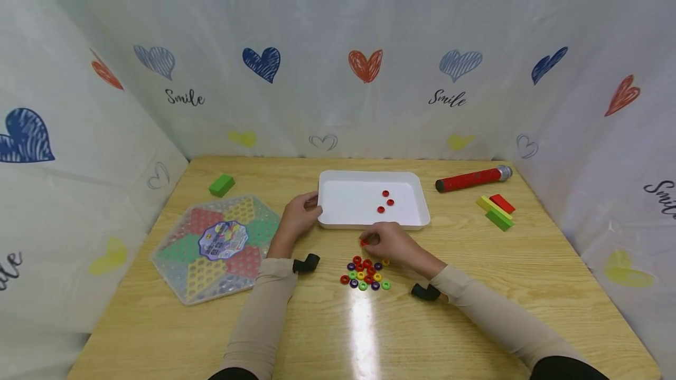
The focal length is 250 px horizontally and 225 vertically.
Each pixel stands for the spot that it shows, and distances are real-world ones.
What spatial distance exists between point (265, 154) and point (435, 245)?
0.552 metres

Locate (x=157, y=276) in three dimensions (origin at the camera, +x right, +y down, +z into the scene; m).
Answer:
(-0.363, 0.191, 0.486)

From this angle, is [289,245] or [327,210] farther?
[327,210]

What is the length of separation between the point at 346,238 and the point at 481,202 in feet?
1.264

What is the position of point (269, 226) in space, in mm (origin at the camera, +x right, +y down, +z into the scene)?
(-168, 95, 580)

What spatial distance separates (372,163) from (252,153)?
14.51 inches

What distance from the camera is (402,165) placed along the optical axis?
0.760 meters

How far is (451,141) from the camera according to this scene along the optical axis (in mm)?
714

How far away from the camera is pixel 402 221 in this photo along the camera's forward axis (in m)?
0.620

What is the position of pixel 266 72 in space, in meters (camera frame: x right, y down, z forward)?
(-0.158, -0.277, 0.521)

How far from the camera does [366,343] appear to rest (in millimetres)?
437

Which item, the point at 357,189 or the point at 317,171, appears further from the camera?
the point at 317,171

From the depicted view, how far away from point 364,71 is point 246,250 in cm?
49.4

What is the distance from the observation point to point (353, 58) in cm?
49.3

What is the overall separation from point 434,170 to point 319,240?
421 mm

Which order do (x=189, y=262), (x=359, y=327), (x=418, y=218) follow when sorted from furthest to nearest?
(x=418, y=218) → (x=189, y=262) → (x=359, y=327)

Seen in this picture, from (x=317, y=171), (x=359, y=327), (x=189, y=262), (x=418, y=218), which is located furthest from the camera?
(x=317, y=171)

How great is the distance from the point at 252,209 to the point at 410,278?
40.7 cm

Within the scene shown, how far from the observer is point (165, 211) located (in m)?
0.600

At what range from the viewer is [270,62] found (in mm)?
493

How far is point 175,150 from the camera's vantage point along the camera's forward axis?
0.669m

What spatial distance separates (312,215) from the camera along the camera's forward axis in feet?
1.745
